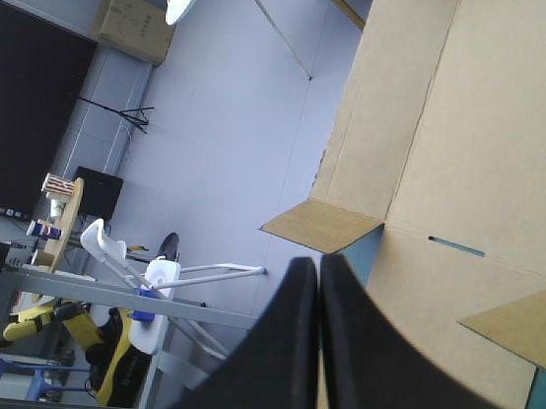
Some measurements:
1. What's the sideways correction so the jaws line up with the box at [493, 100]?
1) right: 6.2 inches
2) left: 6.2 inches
1
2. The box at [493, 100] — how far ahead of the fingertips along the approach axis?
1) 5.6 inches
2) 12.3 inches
2
